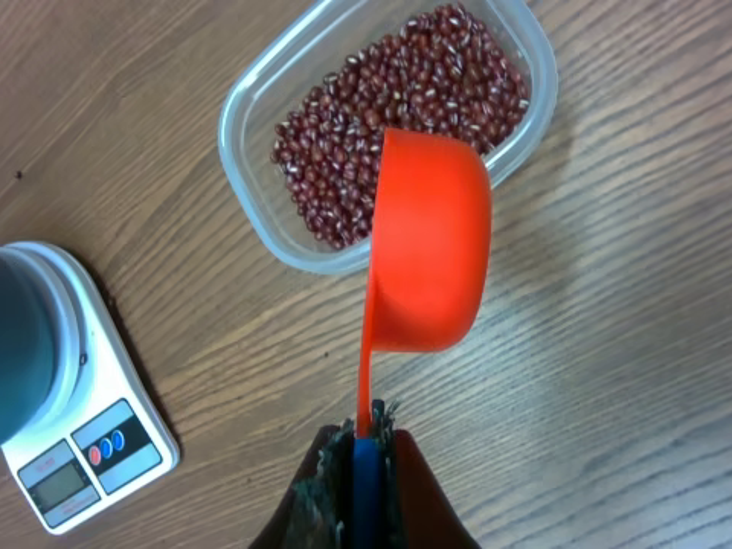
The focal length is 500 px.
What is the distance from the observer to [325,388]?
323 millimetres

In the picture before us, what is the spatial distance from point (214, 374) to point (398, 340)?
267mm

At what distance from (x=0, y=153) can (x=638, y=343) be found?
51.3 cm

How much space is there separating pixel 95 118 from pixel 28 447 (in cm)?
26.7

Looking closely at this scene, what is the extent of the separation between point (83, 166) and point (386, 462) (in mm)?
409

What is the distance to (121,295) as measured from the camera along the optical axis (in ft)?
1.269

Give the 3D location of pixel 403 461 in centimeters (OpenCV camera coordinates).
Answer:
(0.6, 2.9, 7.6)

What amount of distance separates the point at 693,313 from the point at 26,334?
1.299 ft

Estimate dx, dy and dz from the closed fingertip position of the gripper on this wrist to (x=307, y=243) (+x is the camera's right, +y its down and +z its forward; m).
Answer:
(-0.033, -0.051, 0.167)

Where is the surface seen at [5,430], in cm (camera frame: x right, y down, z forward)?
(-23.5, 10.2, 32.7)

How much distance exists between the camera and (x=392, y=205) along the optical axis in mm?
114

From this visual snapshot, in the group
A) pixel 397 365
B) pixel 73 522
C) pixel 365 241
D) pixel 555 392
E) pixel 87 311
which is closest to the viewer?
pixel 365 241

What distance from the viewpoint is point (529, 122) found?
0.659 ft

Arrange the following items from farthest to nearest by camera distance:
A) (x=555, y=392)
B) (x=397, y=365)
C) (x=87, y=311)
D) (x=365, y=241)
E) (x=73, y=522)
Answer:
(x=73, y=522)
(x=87, y=311)
(x=397, y=365)
(x=555, y=392)
(x=365, y=241)

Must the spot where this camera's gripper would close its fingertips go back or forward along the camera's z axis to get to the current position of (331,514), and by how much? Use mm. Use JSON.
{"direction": "back", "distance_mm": 32}

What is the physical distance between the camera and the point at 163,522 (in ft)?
1.246

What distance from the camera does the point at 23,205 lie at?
42.6 cm

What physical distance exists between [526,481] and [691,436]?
0.289ft

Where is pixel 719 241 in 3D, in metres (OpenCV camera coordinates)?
(0.175, -0.016, 0.237)

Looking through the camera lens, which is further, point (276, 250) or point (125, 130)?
point (125, 130)

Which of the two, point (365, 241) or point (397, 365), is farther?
point (397, 365)

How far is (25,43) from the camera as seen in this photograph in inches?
16.48

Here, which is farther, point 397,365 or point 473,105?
point 397,365

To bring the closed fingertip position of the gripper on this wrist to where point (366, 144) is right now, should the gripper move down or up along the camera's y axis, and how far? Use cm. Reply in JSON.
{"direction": "up", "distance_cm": 10.2}

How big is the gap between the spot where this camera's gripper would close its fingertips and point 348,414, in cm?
22.9

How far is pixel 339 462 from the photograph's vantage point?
76 millimetres

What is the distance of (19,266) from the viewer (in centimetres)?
35.8
